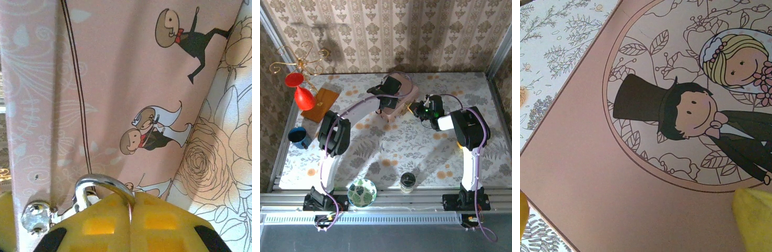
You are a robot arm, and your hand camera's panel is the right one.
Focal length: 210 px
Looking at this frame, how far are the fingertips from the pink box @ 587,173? roughly 3.4 cm
